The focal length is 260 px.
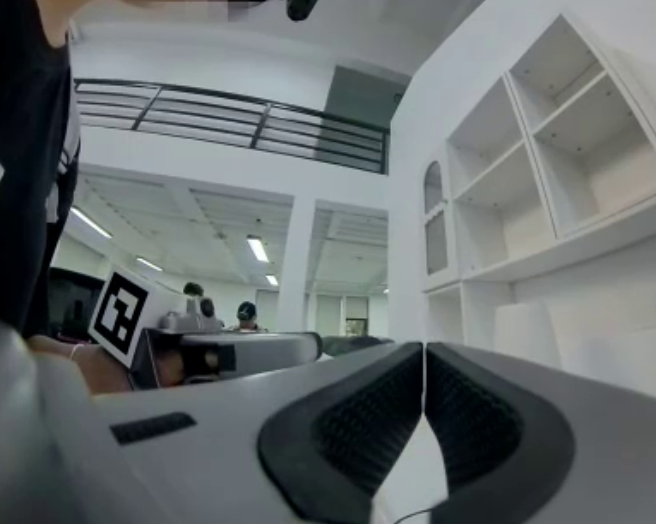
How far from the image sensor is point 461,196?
837 millimetres

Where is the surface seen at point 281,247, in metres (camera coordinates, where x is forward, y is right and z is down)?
(4.739, -0.809, -0.245)

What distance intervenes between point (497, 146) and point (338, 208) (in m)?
1.947

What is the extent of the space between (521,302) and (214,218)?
400.4 cm

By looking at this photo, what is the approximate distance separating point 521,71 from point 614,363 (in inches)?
37.44

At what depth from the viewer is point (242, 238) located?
173.66 inches

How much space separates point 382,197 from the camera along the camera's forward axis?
2698mm

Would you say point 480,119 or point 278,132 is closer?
point 480,119

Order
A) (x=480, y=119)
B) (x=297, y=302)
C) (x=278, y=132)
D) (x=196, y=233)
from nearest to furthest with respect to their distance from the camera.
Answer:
(x=480, y=119)
(x=297, y=302)
(x=278, y=132)
(x=196, y=233)

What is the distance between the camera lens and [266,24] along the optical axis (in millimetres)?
3282

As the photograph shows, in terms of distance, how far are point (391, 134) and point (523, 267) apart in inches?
108.51

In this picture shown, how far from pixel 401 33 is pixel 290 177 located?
146.04 inches

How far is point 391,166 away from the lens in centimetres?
270.2

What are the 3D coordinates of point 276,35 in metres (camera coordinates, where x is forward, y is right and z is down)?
(3.268, -1.062, -3.348)

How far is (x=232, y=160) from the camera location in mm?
2657

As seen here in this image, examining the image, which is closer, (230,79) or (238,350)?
(238,350)

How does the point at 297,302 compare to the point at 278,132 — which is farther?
the point at 278,132

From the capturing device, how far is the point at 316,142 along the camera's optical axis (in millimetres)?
3060

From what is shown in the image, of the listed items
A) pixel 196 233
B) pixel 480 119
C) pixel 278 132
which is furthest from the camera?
pixel 196 233

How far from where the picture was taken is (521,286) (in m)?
0.771

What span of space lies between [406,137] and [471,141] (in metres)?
1.541

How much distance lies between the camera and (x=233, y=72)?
3.309m

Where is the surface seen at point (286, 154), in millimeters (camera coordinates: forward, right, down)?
(2717, -480, -1110)
